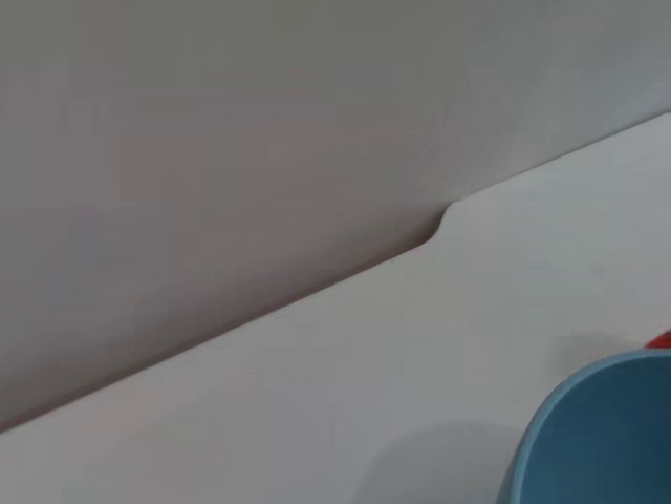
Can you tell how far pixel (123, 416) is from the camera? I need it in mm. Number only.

319

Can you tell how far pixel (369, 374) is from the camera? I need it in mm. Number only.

354

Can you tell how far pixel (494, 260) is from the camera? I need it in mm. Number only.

435

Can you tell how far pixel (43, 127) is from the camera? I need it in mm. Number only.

245

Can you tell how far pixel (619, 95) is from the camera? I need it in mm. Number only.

535

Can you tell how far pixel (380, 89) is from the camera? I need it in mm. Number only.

347

